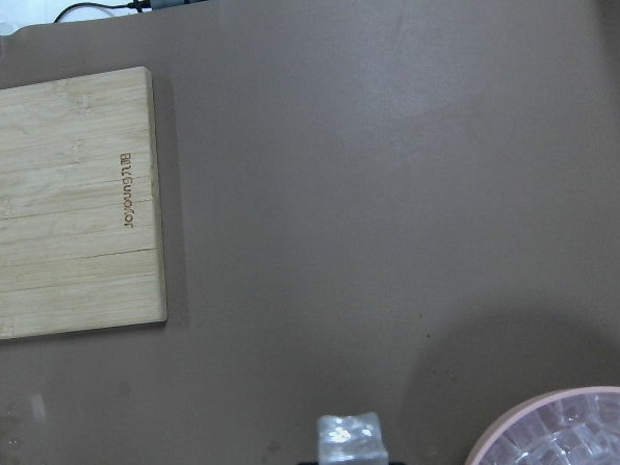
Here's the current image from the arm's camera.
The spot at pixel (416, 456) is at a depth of 39.3 centimetres.
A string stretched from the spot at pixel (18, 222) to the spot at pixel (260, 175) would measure 22.9 centimetres.
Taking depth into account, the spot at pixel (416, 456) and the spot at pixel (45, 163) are 42.0 centimetres apart.
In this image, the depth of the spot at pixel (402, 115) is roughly 43.4 centimetres.
